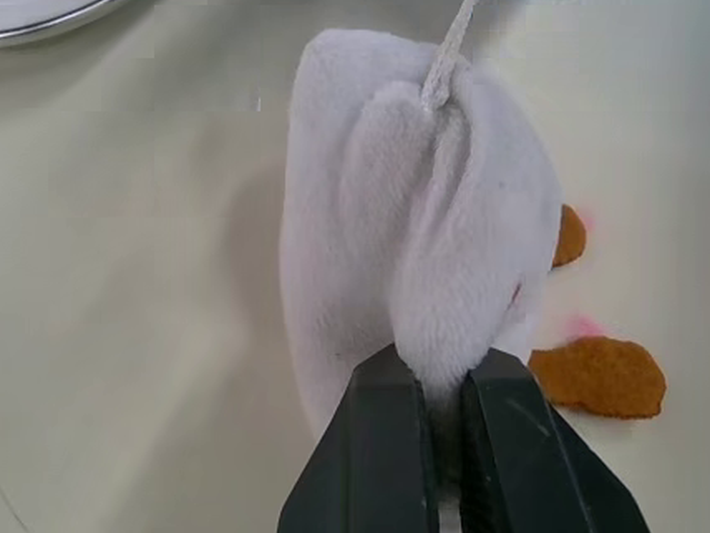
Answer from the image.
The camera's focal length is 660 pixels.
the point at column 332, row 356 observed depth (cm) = 9.6
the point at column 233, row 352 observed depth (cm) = 13.9
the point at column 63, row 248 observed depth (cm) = 15.3
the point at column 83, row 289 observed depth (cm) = 14.8
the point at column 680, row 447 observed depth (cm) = 13.5
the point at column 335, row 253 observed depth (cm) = 9.4
